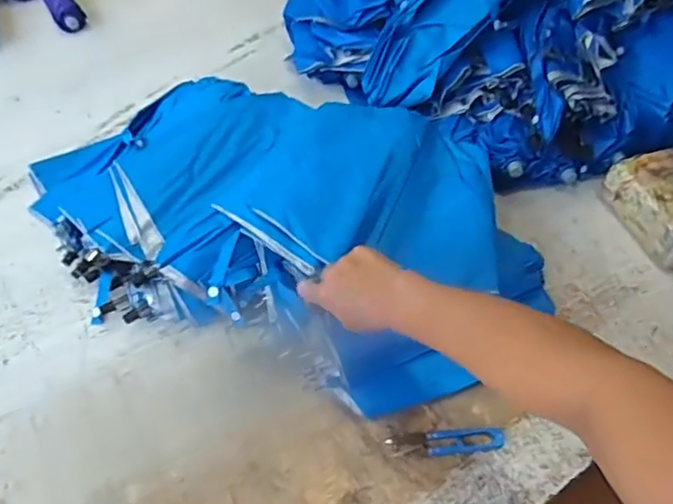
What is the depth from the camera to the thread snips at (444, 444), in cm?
58.8
